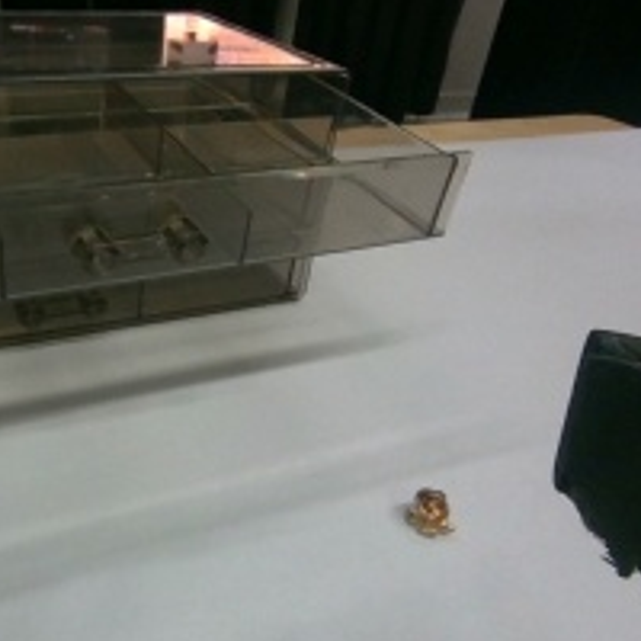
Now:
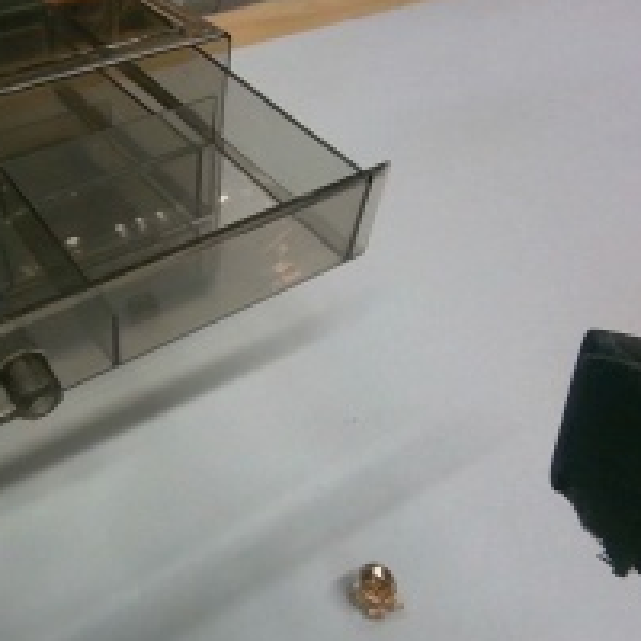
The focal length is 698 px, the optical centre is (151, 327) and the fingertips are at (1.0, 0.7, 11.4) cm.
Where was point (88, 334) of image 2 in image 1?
[225, 219]
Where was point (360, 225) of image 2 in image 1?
[440, 211]
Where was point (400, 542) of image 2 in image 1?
[455, 488]
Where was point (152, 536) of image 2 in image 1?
[236, 450]
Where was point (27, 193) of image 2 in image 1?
[176, 136]
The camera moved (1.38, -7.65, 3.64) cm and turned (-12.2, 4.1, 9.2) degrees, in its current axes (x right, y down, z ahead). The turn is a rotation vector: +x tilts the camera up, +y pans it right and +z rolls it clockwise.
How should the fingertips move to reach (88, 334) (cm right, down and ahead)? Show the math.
Same point in image 1: (225, 219)
Lens distortion: small
Without the rotation = (225, 219) rotated by (12.2, -4.1, -9.2) degrees = (146, 53)
Disparity in y = 53 - 334 = -281 px
Pixels from centre = 53 - 327 = -274 px
Depth = (focal length * move down - pixels from centre * move ahead) / disparity = (698 * (-7.65) - (-274) * 3.64) / (-281) = (-5339.7 - (-997.36)) / (-281) = -4342.34 / (-281) = 15.5 cm
Right of the camera = (x - centre x) * depth / focal length = (88 - 151) * 15.5 / 698 = -1.4 cm
Down from the camera = (y - centre y) * depth / focal length = (334 - 327) * 15.5 / 698 = 0.2 cm
Offset = (right, down, depth) - fingertips = (-1.4, 0.2, 15.5) - (1.0, 0.7, 11.4) = (-2.4, -0.5, 4.1) cm
Is that point where the fingertips would close? no
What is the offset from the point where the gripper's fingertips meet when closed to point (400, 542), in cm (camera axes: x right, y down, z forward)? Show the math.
Same point in image 1: (455, 488)
Lens distortion: small
Without the rotation = (455, 488) rotated by (12.2, -4.1, -9.2) degrees = (401, 291)
Disparity in y = 291 - 542 = -251 px
Pixels from centre = 291 - 327 = -36 px
Depth = (focal length * move down - pixels from centre * move ahead) / disparity = (698 * (-7.65) - (-36) * 3.64) / (-251) = (-5339.7 - (-131.04)) / (-251) = -5208.66 / (-251) = 20.8 cm
Right of the camera = (x - centre x) * depth / focal length = (400 - 151) * 20.8 / 698 = 7.4 cm
Down from the camera = (y - centre y) * depth / focal length = (542 - 327) * 20.8 / 698 = 6.4 cm
Offset = (right, down, depth) - fingertips = (7.4, 6.4, 20.8) - (1.0, 0.7, 11.4) = (6.4, 5.7, 9.4) cm
Is that point where the fingertips would close? no
